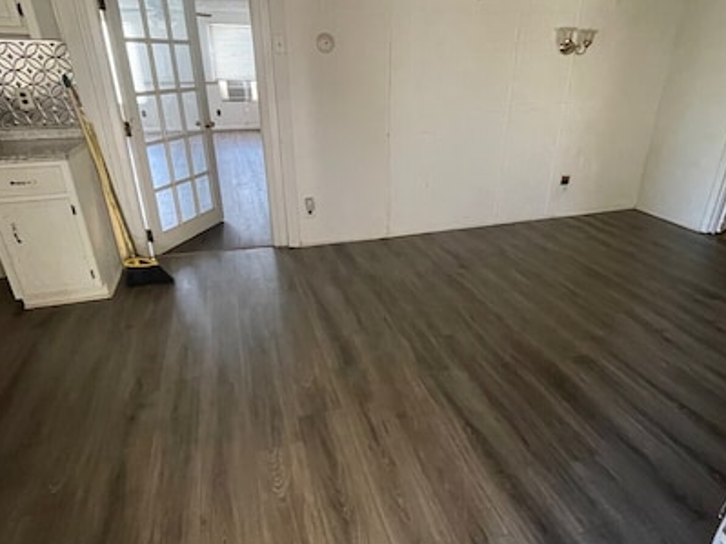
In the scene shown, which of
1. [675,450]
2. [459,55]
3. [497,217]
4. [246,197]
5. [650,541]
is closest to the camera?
[650,541]

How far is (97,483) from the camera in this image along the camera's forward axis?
5.85 ft

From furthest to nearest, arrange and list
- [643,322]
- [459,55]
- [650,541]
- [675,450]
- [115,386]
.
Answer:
[459,55] > [643,322] > [115,386] > [675,450] > [650,541]

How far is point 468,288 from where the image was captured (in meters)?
3.21

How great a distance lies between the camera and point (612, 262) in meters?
3.57

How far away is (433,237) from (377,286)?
3.63 ft

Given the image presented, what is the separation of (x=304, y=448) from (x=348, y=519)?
380 millimetres

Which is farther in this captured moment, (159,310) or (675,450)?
(159,310)

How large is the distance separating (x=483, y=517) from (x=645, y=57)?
4.52 metres

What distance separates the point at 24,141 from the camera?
3229mm

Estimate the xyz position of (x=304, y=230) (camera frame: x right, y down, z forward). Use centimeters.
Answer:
(-46, -35, 391)

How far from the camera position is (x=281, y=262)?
11.9 ft

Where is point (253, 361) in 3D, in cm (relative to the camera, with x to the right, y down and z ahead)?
(-55, 47, 246)

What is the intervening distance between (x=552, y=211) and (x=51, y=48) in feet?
13.9

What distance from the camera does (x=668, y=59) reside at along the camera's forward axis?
14.0ft

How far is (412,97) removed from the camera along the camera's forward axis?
12.3 ft

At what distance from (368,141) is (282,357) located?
6.74ft

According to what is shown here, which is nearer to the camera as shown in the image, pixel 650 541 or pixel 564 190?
pixel 650 541

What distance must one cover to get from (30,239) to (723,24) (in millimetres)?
5463

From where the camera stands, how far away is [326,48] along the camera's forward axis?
3449 mm

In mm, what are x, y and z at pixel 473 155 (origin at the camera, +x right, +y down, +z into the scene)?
(1024, -1044, 4096)

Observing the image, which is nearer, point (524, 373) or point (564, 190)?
point (524, 373)

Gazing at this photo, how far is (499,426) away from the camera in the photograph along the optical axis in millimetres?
1975
